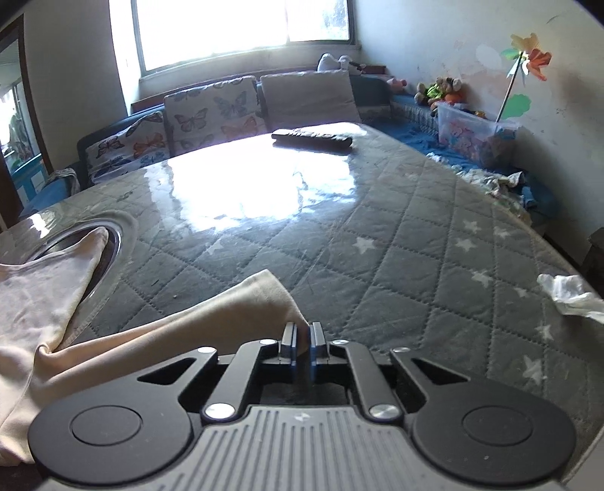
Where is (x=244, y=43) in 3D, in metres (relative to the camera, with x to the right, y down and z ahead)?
(-0.541, -2.051, 2.011)

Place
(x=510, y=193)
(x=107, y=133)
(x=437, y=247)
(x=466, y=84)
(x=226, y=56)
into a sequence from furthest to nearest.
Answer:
(x=226, y=56) > (x=107, y=133) > (x=466, y=84) > (x=510, y=193) > (x=437, y=247)

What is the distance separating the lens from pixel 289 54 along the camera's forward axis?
6.843ft

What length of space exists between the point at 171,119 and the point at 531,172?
2072 millimetres

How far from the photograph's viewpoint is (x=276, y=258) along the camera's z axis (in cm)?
25.0

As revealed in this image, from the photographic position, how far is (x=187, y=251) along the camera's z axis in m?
0.270

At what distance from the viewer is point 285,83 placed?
1549 millimetres

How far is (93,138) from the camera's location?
141.5cm

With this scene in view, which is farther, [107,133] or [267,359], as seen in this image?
[107,133]

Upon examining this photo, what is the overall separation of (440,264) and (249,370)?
0.205 meters

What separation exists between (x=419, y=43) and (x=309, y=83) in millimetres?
900

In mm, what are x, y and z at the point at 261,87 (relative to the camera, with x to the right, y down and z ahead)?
(-270, -1143, 1568)

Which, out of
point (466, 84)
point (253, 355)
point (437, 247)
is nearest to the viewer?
point (253, 355)

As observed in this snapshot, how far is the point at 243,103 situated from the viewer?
1541 millimetres

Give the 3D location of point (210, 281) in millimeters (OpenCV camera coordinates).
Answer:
(-79, 17, 233)

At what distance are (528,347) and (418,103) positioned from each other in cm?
185.2

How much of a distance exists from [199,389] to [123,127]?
2.059 meters

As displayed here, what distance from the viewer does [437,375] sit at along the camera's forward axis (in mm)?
72

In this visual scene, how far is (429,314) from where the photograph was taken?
0.189 meters

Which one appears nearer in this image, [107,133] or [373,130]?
[373,130]

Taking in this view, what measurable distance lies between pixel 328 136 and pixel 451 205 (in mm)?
266

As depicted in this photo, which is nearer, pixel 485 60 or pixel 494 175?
pixel 494 175

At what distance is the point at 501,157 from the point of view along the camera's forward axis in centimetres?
103.7
